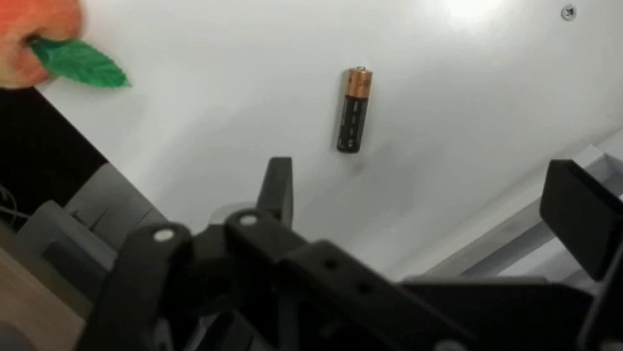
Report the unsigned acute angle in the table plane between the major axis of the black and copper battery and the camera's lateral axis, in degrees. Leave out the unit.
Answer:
82
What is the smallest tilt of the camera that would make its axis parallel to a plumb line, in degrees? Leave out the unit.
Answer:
19
